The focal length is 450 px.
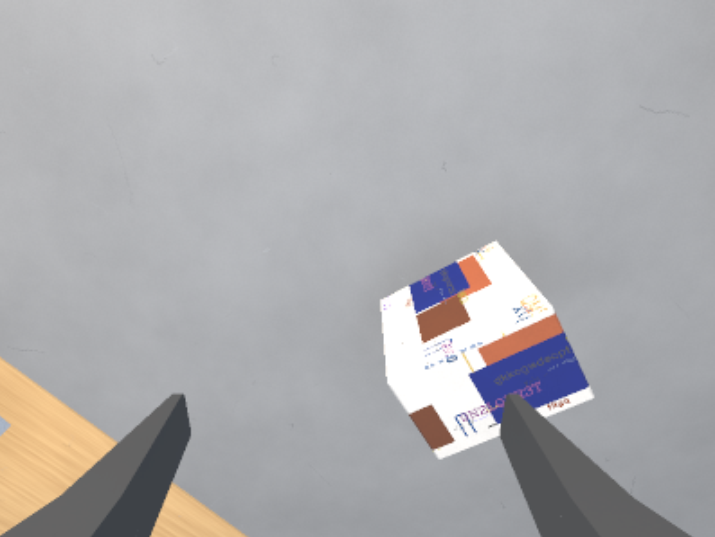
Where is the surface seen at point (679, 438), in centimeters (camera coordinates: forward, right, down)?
(25.4, 17.8, 9.5)

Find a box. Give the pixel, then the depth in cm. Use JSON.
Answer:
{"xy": [476, 350], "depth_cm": 15.3}

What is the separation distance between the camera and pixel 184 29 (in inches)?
7.18

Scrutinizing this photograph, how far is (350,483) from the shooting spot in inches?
10.64

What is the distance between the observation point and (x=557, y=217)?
209mm

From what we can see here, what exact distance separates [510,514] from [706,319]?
0.513ft

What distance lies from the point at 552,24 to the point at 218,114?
0.136 meters

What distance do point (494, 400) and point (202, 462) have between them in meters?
0.191

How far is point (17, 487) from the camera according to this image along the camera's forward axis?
0.898 feet

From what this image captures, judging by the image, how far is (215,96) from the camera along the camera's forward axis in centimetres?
19.1

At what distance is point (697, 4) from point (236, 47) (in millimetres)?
175

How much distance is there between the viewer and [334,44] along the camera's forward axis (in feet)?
0.604

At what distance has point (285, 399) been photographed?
0.247 m

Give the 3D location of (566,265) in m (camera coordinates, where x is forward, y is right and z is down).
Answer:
(0.217, 0.098, -0.001)

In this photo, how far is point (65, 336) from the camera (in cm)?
23.4
